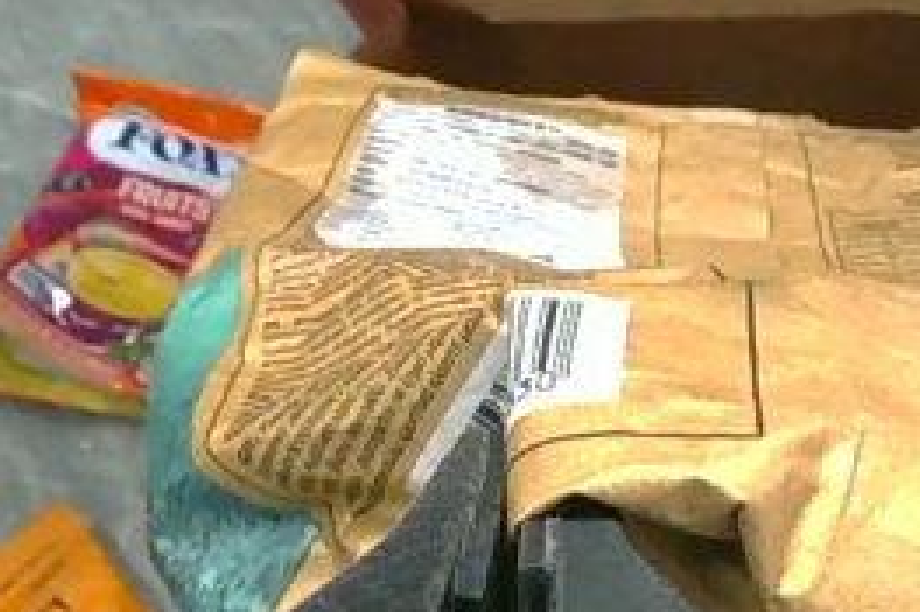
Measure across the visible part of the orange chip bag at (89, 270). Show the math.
Actual size ≈ 16.6 cm
Edges: (35, 401), (165, 88)
Size in the image = √((165 - 35)² + (401 - 88)²) = 339 px
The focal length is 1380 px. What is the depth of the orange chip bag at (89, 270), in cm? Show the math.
Distance = focal length × actual size / size in the image = 1380 × 16.6 / 339 = 67.6 cm
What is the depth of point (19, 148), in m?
0.691
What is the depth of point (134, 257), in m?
0.638
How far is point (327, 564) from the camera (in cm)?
16.9
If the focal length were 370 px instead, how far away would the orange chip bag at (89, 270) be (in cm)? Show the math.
Distance = focal length × actual size / size in the image = 370 × 16.6 / 339 = 18.1 cm
